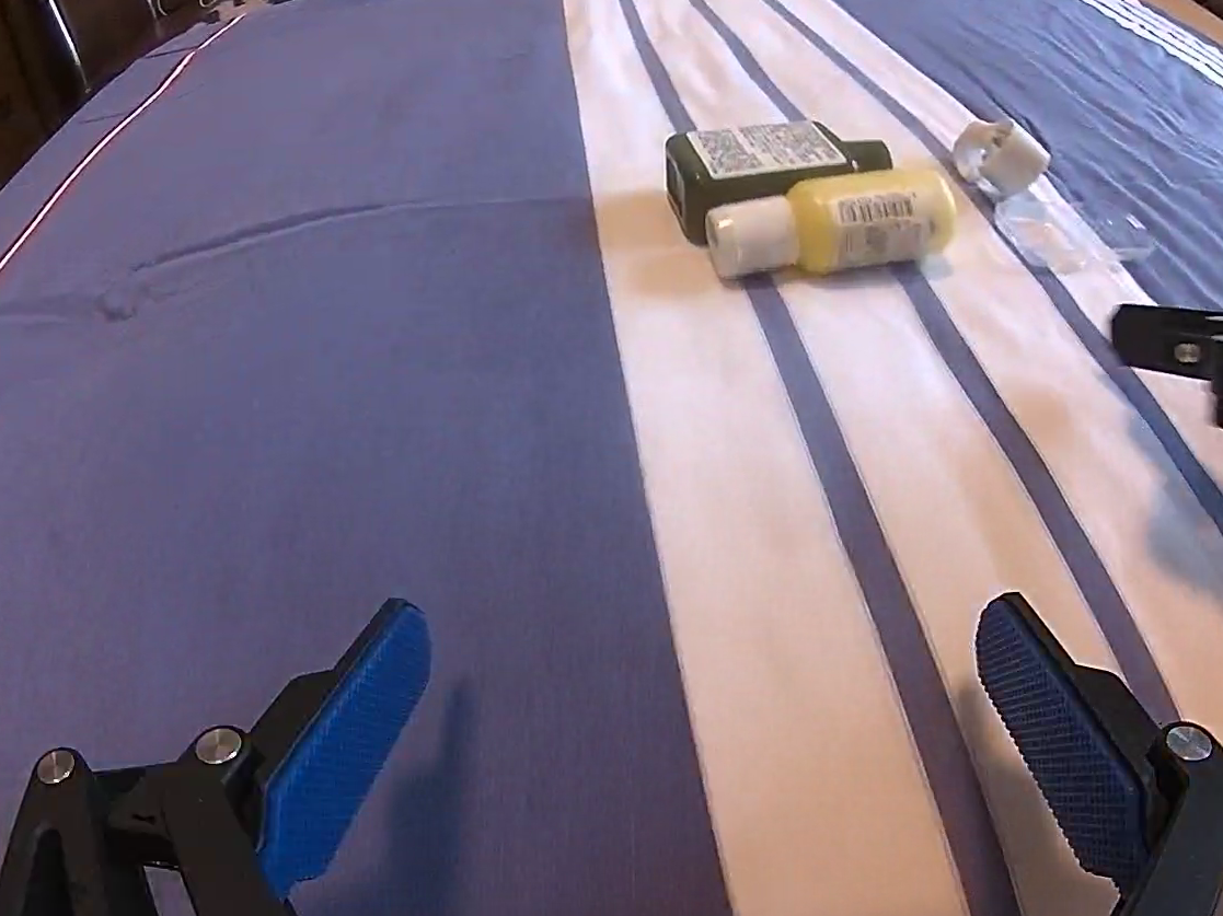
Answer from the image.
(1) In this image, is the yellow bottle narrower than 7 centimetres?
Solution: yep
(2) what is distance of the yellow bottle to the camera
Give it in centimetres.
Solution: The yellow bottle sits about 20.1 centimetres away.
